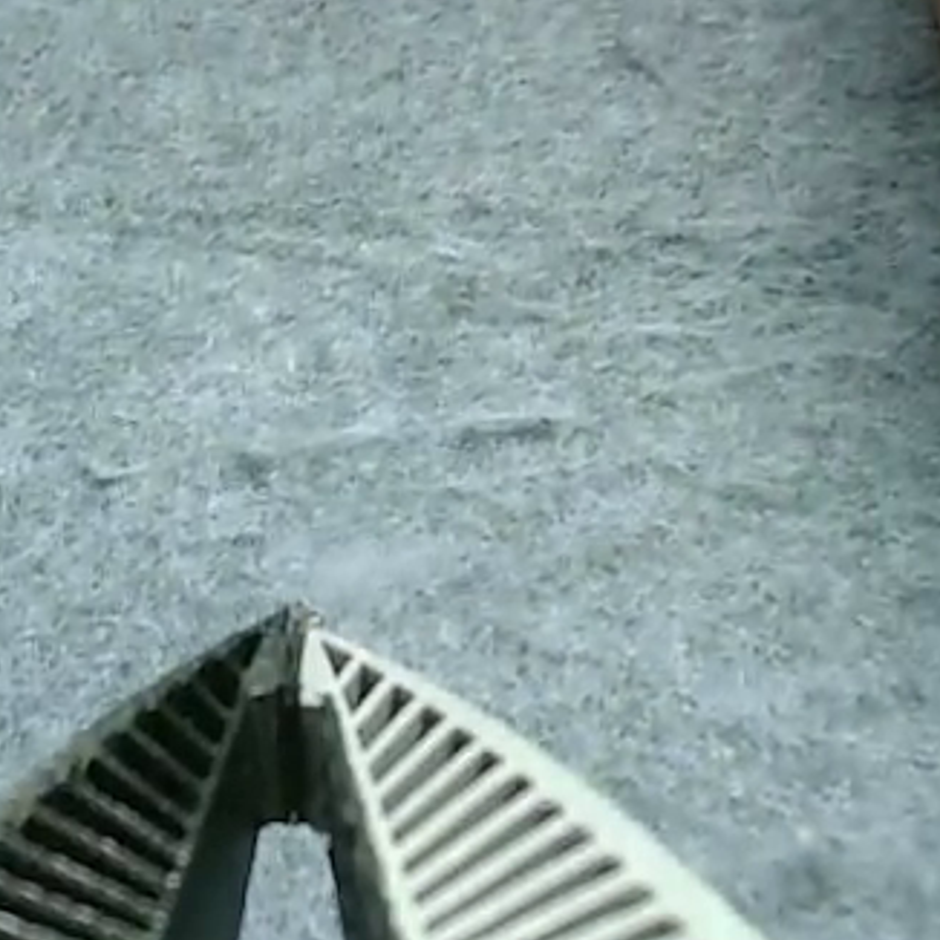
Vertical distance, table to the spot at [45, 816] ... 3.3 inches
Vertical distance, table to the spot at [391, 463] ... 0.0 inches
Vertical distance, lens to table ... 6.9 inches
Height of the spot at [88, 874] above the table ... 3.3 inches
